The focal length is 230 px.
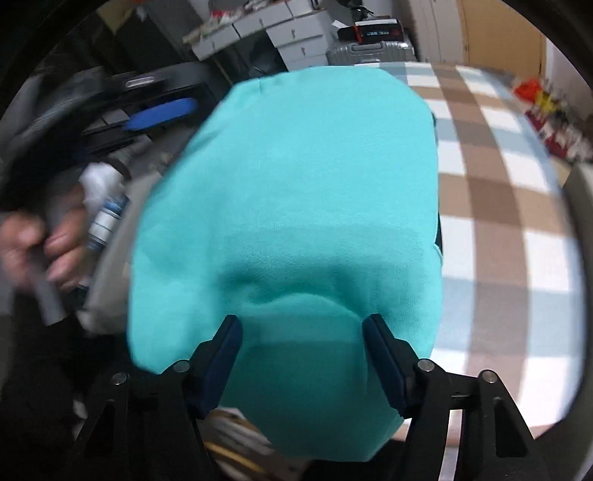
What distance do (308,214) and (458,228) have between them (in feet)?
0.47

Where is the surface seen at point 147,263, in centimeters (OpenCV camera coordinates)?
(-11.5, 1.5, 15.4)

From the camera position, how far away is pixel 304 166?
0.492ft

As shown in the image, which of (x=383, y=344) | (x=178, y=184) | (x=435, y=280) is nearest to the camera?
(x=383, y=344)

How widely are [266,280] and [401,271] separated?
7.3 centimetres

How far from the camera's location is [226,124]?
0.20 meters

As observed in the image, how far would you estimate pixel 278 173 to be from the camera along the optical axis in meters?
0.15

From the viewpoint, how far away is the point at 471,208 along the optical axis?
17.5cm

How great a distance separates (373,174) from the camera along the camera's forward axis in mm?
135

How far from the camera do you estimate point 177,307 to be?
0.473ft

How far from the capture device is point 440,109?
0.837 ft

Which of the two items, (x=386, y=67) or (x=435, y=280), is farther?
(x=386, y=67)

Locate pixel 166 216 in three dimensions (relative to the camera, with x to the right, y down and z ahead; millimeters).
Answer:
(-102, -20, 163)

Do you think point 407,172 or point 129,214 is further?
point 129,214

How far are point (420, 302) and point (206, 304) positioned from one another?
12.8cm

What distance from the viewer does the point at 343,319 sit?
11.3 centimetres

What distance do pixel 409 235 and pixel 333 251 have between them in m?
0.04

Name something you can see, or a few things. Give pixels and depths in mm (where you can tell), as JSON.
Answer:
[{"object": "sweatshirt", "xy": [304, 177], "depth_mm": 146}, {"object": "suitcase", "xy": [369, 53]}]
